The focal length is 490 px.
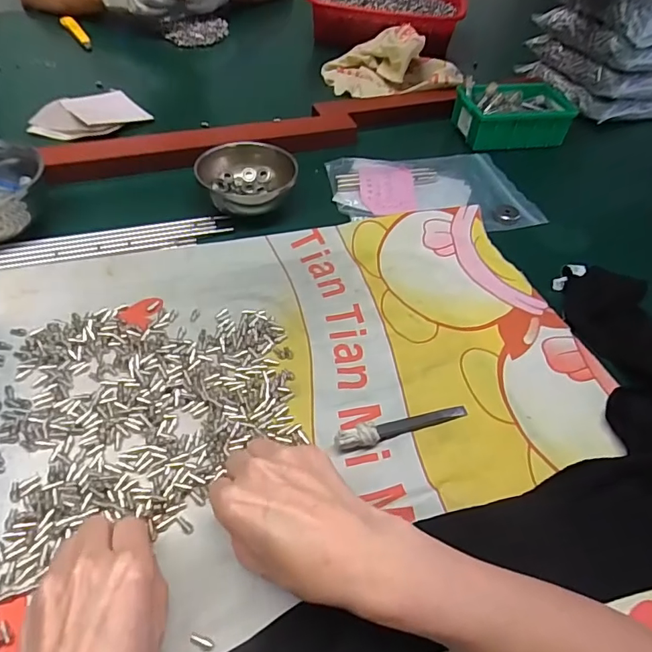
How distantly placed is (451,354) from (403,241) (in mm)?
148

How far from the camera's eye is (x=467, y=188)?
1.956 feet

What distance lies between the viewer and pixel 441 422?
0.376 m

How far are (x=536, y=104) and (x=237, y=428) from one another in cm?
59.4

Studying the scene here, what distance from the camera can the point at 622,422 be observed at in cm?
36.0

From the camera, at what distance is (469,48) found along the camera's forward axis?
0.839 metres

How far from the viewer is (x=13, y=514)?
1.034 ft

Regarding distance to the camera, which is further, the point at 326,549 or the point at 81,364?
the point at 81,364

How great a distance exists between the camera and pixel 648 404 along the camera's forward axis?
360 mm

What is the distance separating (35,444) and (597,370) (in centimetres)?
44.6

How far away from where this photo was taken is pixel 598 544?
1.133ft

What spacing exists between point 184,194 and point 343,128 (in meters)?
0.222

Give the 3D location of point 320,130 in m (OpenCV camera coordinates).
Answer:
(-0.007, -0.252, 0.630)

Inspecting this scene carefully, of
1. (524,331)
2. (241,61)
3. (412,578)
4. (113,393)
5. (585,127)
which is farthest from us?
(241,61)

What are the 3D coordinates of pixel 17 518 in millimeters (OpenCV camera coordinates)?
(-197, 124, 313)

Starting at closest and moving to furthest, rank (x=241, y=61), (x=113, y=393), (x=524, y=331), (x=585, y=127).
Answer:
(x=113, y=393)
(x=524, y=331)
(x=585, y=127)
(x=241, y=61)

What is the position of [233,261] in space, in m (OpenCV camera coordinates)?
(-0.092, -0.064, 0.486)

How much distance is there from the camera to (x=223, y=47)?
0.935 metres

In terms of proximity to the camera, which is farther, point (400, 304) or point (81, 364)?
point (400, 304)

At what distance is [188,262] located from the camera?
1.579ft

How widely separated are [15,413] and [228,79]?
2.652ft

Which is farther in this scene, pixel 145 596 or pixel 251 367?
pixel 251 367

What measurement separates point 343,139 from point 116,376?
0.421m
